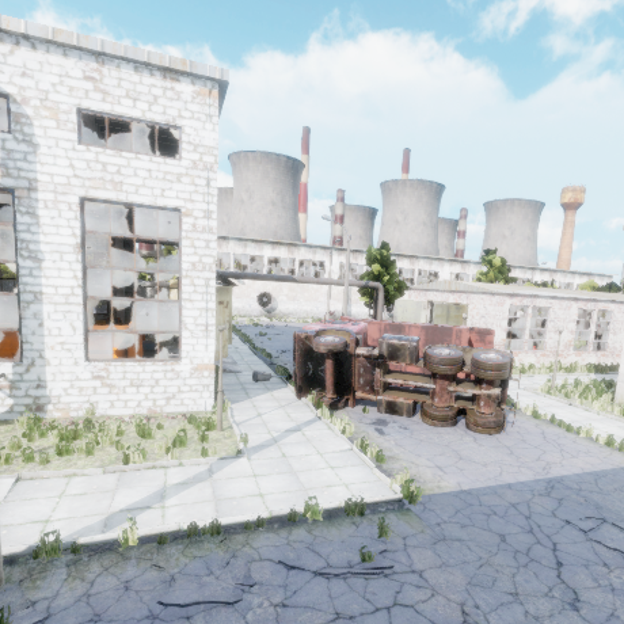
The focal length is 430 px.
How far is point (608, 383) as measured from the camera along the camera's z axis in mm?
22376

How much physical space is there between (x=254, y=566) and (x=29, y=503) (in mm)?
5136

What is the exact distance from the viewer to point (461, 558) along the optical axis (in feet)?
23.7

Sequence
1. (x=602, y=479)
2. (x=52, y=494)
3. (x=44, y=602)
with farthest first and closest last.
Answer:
(x=602, y=479)
(x=52, y=494)
(x=44, y=602)

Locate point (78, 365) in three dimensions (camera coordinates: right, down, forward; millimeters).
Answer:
(-7405, 1811, 14668)

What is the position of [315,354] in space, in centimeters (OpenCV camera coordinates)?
(20, 175, 1708)

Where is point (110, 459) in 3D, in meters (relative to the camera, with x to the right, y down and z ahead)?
(-5.09, 3.82, 11.37)

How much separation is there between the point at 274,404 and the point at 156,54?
39.5 feet

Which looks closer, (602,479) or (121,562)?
(121,562)

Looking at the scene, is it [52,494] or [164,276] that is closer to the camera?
[52,494]

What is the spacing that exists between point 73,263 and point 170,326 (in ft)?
61.9

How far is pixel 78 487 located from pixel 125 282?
24.1 meters

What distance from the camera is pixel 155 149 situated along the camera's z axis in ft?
81.7

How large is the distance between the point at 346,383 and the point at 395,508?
792cm

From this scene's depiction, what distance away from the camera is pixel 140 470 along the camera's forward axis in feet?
35.3

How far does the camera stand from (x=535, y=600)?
241 inches

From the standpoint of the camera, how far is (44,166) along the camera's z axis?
1414cm

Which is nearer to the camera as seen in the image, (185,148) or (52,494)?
(52,494)

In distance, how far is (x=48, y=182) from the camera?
14.2 m

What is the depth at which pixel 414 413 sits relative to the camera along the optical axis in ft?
53.9

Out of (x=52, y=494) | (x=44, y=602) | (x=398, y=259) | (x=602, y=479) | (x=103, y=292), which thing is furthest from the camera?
(x=103, y=292)

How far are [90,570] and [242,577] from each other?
7.97 feet

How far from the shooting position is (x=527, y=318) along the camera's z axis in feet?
93.6
